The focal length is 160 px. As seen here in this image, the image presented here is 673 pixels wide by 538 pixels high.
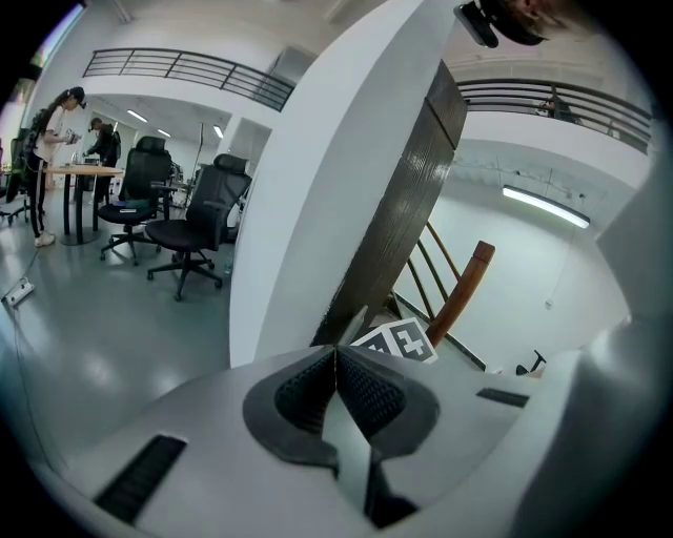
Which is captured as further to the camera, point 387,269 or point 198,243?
point 198,243

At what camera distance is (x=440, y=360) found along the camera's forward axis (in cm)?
152.4

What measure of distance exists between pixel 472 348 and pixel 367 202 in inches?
111.58

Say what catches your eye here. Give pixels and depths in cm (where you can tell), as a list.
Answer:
- desk (81, 169)
- white wall (305, 189): 16.5 cm

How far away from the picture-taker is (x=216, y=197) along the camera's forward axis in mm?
1105

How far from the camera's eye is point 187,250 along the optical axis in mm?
790

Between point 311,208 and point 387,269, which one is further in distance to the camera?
point 387,269

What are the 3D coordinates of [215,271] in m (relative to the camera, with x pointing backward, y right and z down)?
(-1.370, -1.191, 0.026)

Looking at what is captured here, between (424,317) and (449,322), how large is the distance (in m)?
1.348

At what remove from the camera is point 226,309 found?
1053 mm

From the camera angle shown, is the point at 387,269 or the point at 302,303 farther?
the point at 387,269

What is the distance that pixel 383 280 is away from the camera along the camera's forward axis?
29.3cm

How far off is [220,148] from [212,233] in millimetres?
2963

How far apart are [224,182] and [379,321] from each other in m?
1.835

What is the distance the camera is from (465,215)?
2.095 m

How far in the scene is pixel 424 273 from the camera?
2.505m

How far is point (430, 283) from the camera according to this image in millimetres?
2400

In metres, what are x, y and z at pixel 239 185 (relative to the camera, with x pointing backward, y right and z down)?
(-1.149, -0.813, -0.717)
